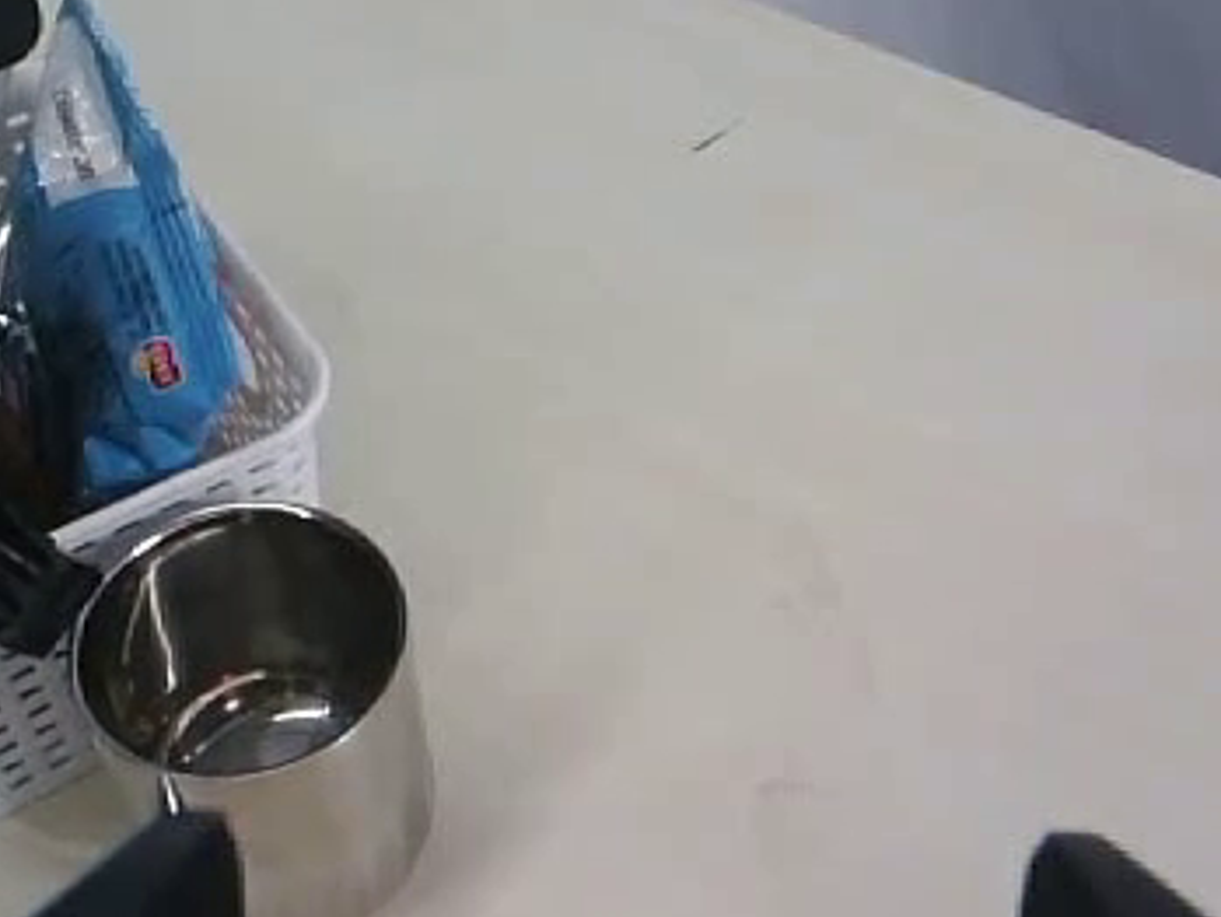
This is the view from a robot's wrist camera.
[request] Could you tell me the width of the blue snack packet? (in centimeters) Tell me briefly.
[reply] About 4.4 cm, judging by the image.
